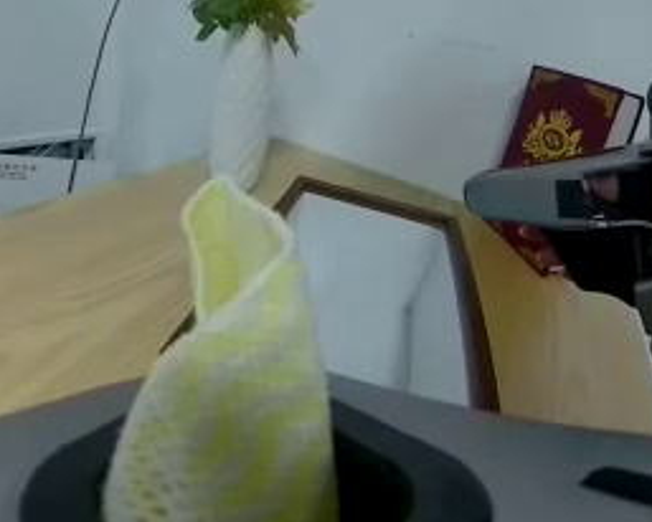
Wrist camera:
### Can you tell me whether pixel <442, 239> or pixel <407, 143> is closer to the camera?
pixel <442, 239>

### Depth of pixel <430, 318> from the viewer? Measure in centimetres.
approx. 26.1 cm

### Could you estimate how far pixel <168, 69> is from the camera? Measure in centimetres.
approx. 72.2 cm

